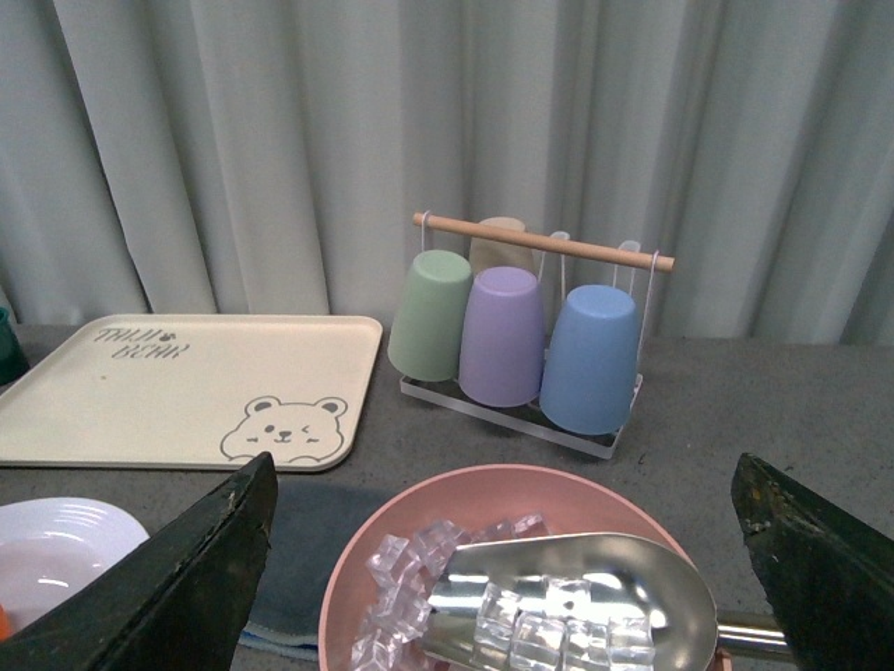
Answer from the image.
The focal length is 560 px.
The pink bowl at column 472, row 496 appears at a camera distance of 14.3 inches.
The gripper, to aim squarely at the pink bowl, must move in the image down.
